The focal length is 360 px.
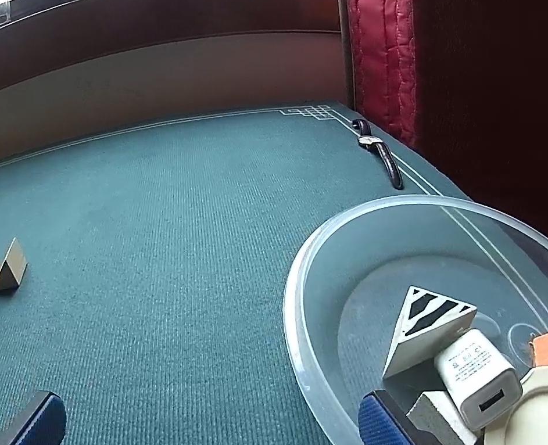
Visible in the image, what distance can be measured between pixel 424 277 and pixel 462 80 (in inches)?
11.98

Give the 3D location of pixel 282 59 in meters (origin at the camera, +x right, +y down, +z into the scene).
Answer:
(0.024, -0.285, 0.580)

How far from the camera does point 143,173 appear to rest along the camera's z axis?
1.200 ft

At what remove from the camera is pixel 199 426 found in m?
0.142

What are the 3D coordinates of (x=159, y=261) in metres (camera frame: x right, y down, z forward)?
(-0.080, 0.026, 0.243)

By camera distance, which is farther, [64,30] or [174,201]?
[64,30]

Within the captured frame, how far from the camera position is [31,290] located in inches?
8.48

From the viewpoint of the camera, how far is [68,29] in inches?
18.15

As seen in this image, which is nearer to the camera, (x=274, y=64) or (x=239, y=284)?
(x=239, y=284)

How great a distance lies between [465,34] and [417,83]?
100 millimetres

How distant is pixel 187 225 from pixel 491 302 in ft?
0.768

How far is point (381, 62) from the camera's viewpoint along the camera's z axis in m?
0.448

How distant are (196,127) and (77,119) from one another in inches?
9.14

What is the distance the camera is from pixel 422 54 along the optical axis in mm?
370

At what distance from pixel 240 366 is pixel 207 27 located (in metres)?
0.543

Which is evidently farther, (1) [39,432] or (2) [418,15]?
(2) [418,15]

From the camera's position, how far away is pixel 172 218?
0.947 ft

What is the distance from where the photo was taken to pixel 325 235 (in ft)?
0.696

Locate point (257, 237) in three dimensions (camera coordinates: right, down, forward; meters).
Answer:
(-0.012, 0.011, 0.265)

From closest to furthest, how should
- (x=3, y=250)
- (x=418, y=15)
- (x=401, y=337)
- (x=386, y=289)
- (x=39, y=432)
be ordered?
(x=39, y=432) < (x=401, y=337) < (x=386, y=289) < (x=3, y=250) < (x=418, y=15)

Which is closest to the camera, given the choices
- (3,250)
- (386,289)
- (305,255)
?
(305,255)

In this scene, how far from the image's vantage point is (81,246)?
26.0 centimetres

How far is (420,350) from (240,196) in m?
0.205
